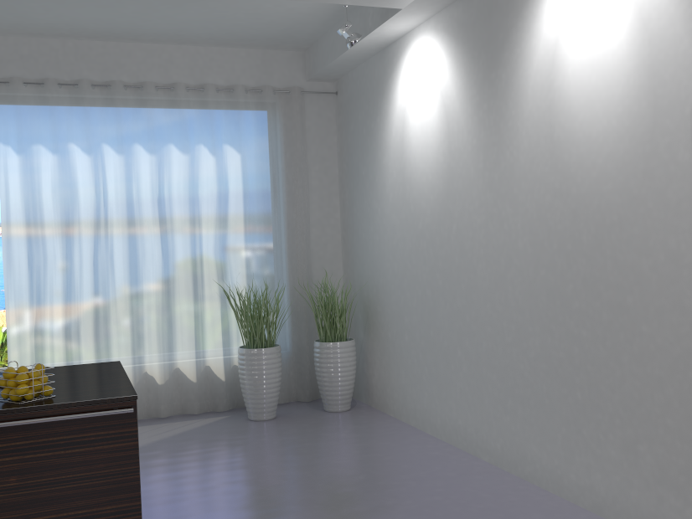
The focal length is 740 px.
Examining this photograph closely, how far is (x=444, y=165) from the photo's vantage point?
546cm

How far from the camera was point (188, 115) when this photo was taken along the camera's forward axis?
6.95 metres

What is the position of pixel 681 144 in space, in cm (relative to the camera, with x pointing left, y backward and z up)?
(-152, -337, 52)

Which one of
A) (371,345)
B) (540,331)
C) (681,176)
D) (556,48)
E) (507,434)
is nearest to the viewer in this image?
(681,176)

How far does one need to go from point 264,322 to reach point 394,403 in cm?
137

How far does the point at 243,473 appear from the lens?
16.7 feet

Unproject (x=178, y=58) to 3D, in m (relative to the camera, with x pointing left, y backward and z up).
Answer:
(1.59, -7.01, 1.91)

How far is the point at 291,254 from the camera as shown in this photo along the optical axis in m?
7.34

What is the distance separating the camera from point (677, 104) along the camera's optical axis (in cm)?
338

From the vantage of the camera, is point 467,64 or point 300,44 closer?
point 467,64

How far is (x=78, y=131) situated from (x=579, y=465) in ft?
16.4

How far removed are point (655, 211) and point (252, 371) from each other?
397 cm

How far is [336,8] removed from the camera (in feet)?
20.2

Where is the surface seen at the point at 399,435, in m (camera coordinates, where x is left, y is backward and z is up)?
(-0.42, -5.90, -1.40)

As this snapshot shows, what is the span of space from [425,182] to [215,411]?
304 centimetres

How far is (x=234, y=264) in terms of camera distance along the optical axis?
7.14m

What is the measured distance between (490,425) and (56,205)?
164 inches

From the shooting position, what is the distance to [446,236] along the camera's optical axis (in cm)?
548

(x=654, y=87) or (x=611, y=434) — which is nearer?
(x=654, y=87)

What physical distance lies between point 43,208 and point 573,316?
469 centimetres

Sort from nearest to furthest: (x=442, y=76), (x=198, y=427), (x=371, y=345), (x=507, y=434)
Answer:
1. (x=507, y=434)
2. (x=442, y=76)
3. (x=198, y=427)
4. (x=371, y=345)

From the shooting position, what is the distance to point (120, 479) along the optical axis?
11.4 ft
